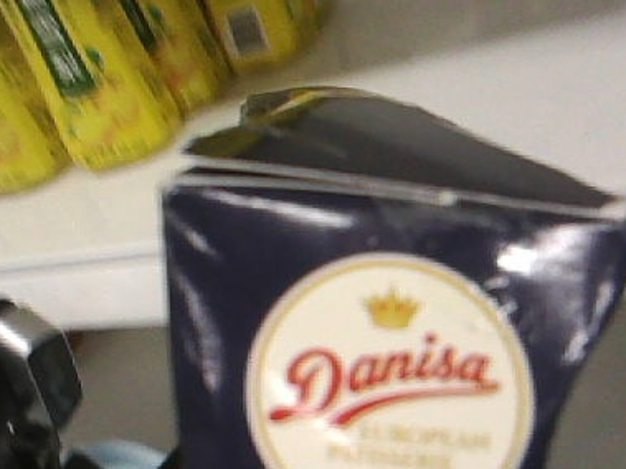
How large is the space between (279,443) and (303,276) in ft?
0.05

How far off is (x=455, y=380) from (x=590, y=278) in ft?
0.05

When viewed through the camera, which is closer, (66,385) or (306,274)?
(306,274)

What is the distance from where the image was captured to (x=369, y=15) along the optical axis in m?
0.59

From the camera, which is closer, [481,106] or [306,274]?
[306,274]

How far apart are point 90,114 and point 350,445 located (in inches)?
16.65

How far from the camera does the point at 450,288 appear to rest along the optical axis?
0.07m

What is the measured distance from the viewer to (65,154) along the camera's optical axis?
0.51 metres

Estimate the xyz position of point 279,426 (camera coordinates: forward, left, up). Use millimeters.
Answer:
(72, 3, -17)

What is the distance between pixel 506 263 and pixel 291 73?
18.68 inches

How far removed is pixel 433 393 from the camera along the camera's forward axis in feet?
0.23

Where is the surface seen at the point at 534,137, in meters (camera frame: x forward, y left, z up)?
(0.340, -0.092, 0.040)

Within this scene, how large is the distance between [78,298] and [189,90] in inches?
6.37

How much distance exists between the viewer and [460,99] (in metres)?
0.40

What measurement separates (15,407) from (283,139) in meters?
0.30

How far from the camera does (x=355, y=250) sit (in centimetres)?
7.0

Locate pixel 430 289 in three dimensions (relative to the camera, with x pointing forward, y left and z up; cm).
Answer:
(7.0, -1.0, -0.5)

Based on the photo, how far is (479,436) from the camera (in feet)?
0.23

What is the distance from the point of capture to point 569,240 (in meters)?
0.07

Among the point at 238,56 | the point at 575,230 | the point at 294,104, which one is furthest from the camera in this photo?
the point at 238,56

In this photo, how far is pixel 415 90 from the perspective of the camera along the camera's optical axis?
43.4 cm

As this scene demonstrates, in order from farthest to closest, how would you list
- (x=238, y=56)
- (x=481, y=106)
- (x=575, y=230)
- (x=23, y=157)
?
(x=238, y=56), (x=23, y=157), (x=481, y=106), (x=575, y=230)

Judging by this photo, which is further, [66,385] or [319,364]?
[66,385]
